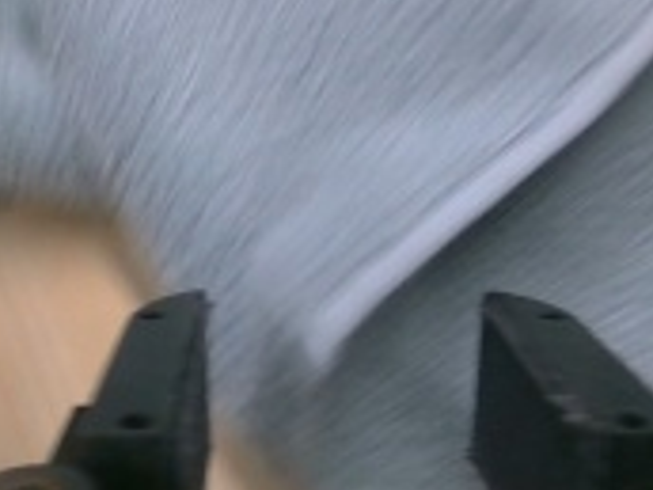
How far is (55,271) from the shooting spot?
184 mm

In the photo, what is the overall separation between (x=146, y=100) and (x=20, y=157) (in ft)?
0.119

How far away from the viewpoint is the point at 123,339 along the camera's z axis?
0.296 feet

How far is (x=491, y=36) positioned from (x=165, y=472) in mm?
120

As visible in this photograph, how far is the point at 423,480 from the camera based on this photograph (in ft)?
0.428

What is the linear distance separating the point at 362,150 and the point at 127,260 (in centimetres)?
5.9

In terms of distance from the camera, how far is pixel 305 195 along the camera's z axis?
16.0 centimetres

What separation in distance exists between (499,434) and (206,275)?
0.273 feet

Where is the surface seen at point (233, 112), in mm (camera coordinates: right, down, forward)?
(-19, -27, 169)

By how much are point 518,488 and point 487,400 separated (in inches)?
0.48

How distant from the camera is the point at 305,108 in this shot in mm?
167

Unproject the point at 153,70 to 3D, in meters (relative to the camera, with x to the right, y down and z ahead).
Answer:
(-0.037, -0.036, 0.174)

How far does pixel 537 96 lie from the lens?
6.27 inches

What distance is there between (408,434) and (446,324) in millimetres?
21

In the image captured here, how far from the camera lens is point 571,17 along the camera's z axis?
162 millimetres

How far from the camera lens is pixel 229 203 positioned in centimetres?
16.4

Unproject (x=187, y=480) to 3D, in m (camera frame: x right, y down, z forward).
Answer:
(-0.013, 0.022, 0.076)

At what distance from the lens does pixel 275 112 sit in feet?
0.549
